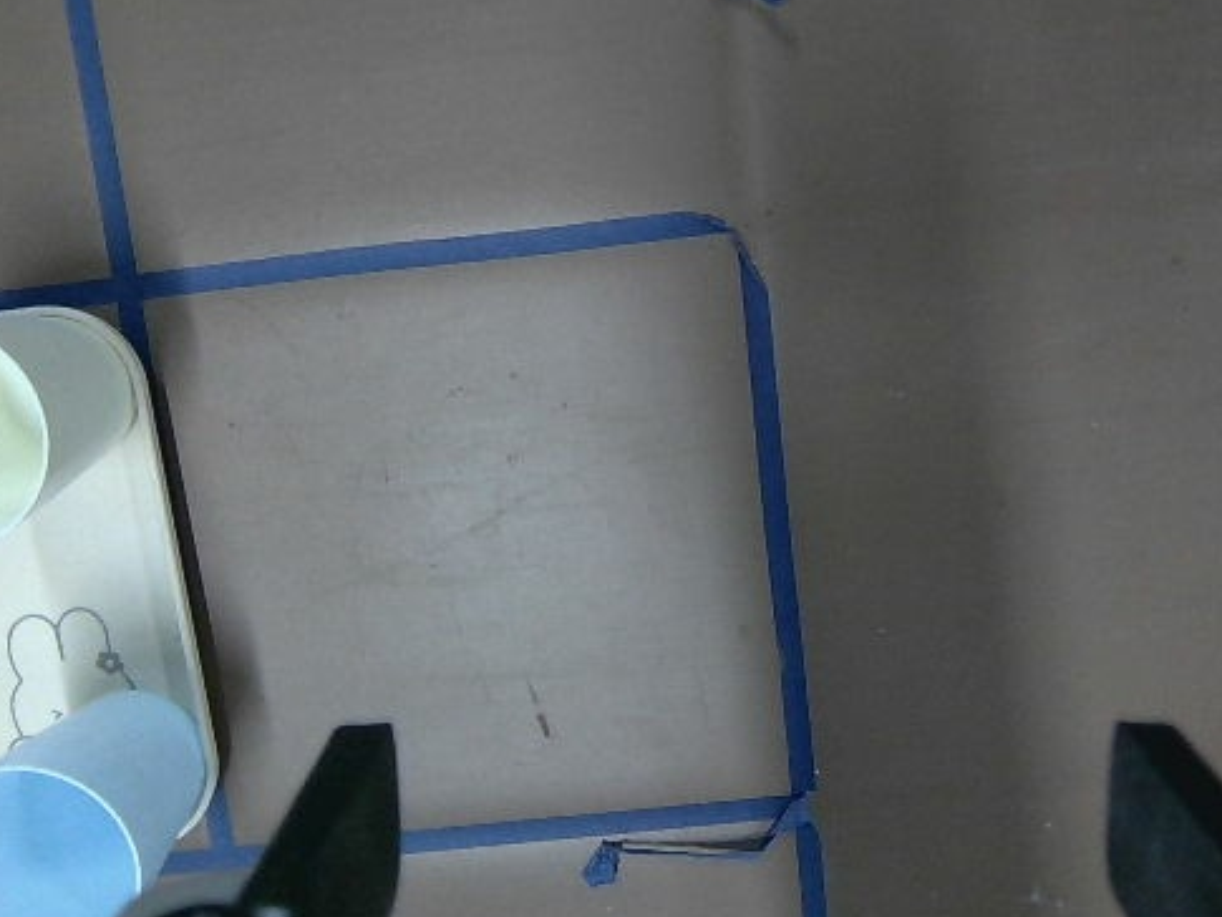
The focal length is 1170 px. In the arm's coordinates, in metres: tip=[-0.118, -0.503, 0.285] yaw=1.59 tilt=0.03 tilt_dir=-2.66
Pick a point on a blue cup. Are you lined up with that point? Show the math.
Blue cup: at (54, 832)
Spot straight below the gripper: (720, 406)
Error right in the image: about -0.263 m
Error up in the image: about -0.159 m
Image right, in the arm's axes = (cos(yaw), sin(yaw)) = (cos(1.59), sin(1.59)) = (-0.019, 1.000)
Image up, in the arm's axes = (-sin(yaw), cos(yaw)) = (-1.000, -0.019)
Move = error right * image right + error up * image up = -0.263 * (-0.019, 1.000) + (-0.159) * (-1.000, -0.019) = (0.164, -0.260) m
Goal = tip + move = (-0.118, -0.503) + (0.164, -0.260) = (0.046, -0.763) m
Distance to move = sqrt(0.164^2 + (-0.260)^2) = 0.307 m
Lined up (within 0.02 m)? 0.307 >= 0.02, so no
